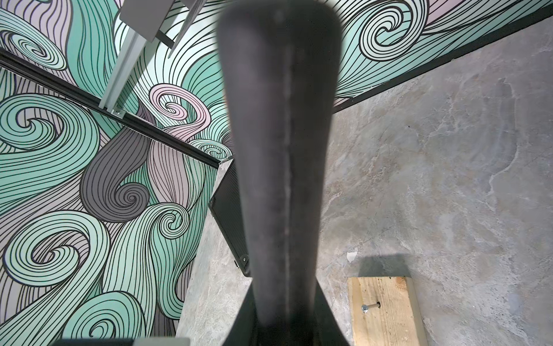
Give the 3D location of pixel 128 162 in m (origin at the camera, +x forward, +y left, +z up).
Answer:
(0.645, 0.509, 0.026)

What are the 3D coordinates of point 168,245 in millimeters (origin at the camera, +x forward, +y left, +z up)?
(684, 398, -244)

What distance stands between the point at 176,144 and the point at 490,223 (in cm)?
85.8

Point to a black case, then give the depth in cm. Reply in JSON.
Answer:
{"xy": [228, 215], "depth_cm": 51.8}

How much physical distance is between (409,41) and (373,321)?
448 mm

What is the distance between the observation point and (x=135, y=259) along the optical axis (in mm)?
611

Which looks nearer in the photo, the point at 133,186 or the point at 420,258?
the point at 420,258

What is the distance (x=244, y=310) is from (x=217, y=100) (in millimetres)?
571

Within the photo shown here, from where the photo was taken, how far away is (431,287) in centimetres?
25.5

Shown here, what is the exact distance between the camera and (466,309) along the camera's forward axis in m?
0.228

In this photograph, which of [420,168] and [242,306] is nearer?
[242,306]

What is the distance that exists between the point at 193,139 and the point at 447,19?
76.1 centimetres

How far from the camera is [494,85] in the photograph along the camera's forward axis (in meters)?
0.293

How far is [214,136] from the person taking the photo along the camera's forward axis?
0.715m

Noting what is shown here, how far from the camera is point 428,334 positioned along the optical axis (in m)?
0.241

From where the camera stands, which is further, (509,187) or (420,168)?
(420,168)

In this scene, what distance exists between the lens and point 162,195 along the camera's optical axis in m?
0.700

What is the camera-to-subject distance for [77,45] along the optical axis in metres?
0.459
